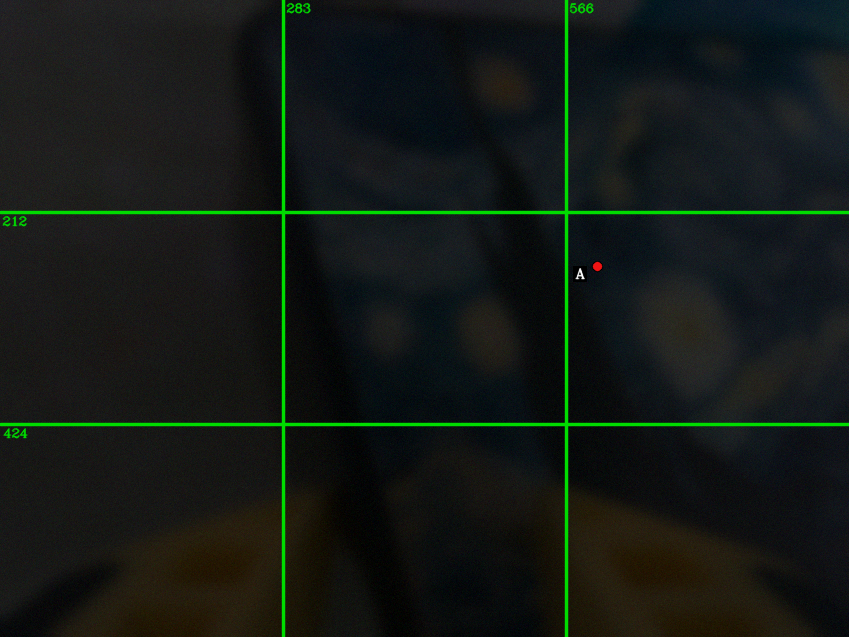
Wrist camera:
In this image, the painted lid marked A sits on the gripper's right.
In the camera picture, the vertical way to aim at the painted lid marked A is up.
